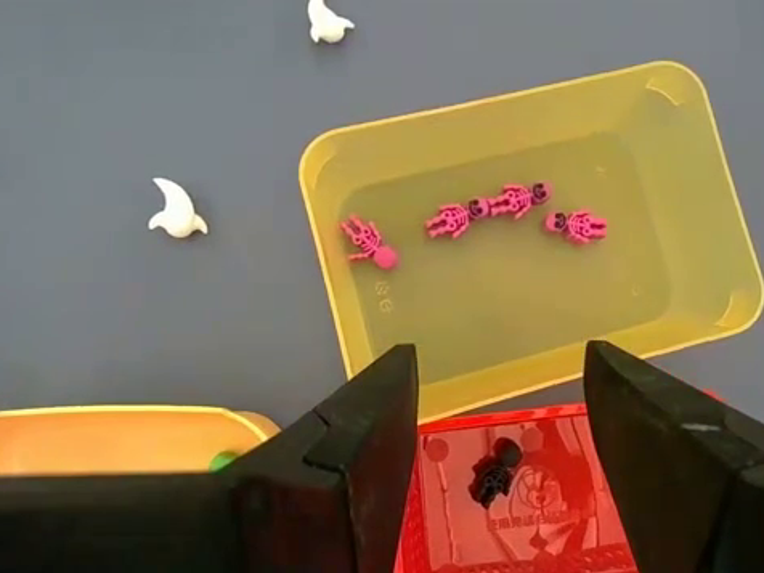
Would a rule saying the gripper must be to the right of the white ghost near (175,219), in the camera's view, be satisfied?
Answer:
yes
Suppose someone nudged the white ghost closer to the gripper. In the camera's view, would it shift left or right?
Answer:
right
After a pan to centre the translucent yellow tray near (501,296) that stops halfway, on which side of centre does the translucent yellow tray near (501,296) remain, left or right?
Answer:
right
